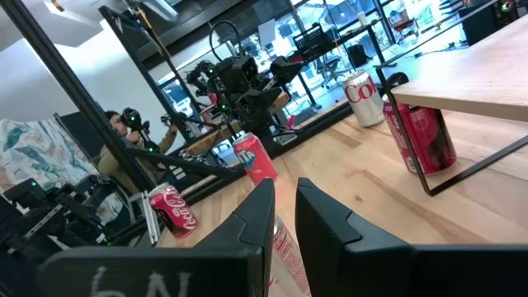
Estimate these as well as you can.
[request] How far across, left or right, is the red cola can at (422,119) from the jaws?
(a) right 19 cm (b) left 19 cm
[reply] a
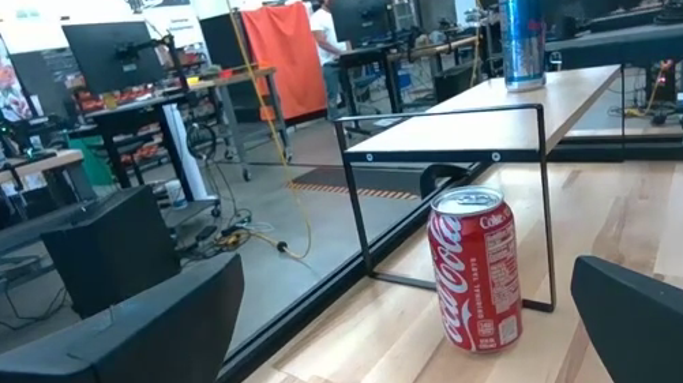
[request] How far across, left or right, is the Coca-Cola can at (472,235) from the jaws?
(a) right 6 cm (b) left 6 cm
[reply] a
